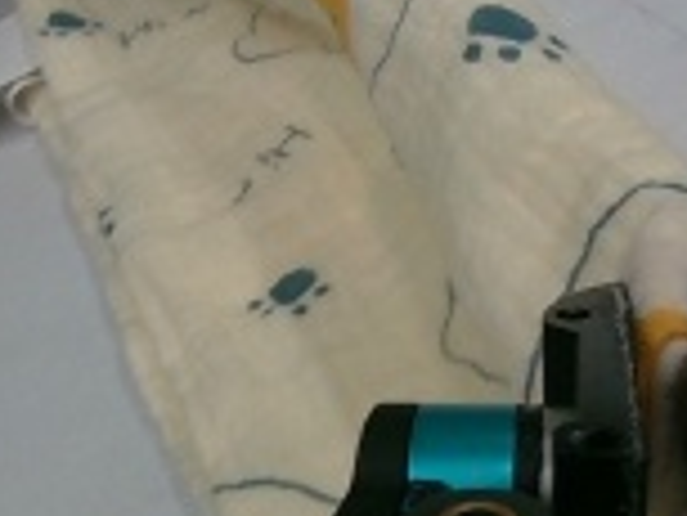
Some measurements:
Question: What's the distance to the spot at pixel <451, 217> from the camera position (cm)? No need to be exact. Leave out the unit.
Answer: 16

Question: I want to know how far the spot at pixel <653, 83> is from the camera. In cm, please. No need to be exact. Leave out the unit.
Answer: 21

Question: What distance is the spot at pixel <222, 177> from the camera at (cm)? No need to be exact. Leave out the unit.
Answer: 24

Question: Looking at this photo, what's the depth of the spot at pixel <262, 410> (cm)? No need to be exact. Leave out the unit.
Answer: 19

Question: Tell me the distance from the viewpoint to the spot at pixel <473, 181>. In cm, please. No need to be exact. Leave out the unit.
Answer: 16

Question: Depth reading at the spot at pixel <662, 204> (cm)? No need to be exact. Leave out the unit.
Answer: 13

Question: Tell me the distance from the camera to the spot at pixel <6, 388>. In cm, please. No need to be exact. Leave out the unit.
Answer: 23

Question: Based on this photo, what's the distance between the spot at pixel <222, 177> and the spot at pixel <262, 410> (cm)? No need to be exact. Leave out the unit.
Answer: 7

